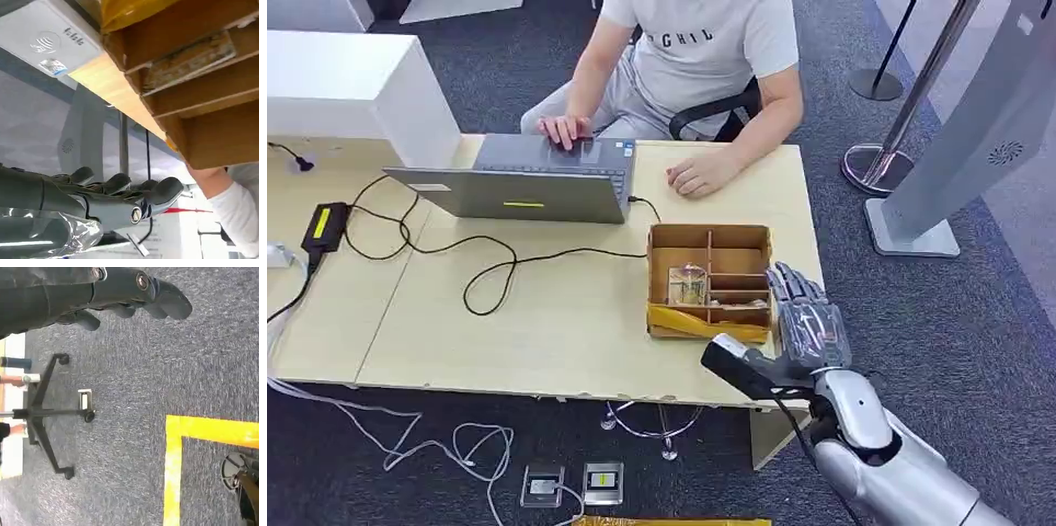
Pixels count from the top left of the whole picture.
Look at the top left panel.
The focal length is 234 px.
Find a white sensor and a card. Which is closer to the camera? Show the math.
White sensor: at (40, 37), depth ≈ 21.0 cm
Card: at (188, 53), depth ≈ 16.1 cm
Depths: 16.1 < 21.0
Answer: card
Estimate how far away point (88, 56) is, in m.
0.24
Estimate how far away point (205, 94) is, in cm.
18.1
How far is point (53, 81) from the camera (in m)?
1.68
